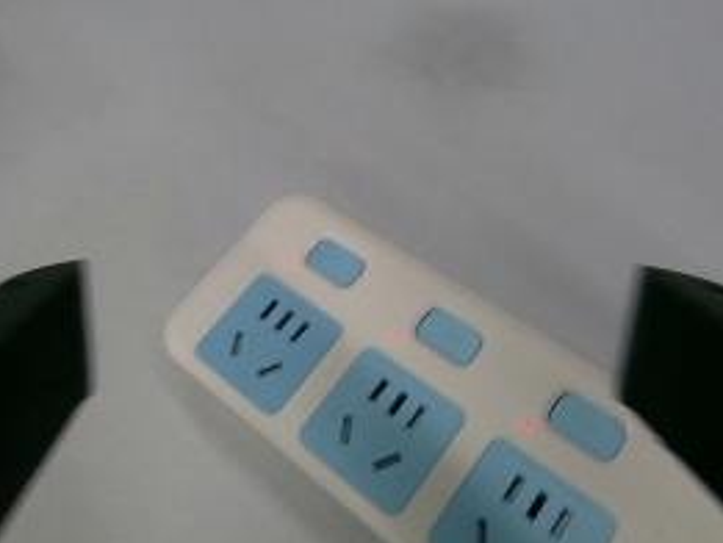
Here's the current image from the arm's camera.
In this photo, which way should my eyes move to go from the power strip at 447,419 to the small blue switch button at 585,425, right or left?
right
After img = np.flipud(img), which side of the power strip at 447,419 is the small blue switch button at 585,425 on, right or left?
right
